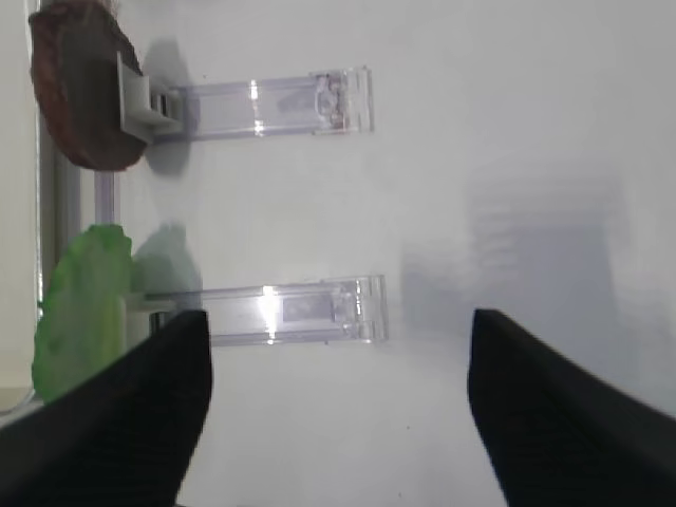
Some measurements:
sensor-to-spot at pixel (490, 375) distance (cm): 10.7
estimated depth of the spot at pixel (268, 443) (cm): 31.2
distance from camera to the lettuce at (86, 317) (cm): 24.8
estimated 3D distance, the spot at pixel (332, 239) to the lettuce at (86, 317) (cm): 13.8
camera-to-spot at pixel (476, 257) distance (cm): 30.2
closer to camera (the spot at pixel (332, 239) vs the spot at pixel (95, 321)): spot at pixel (95, 321)
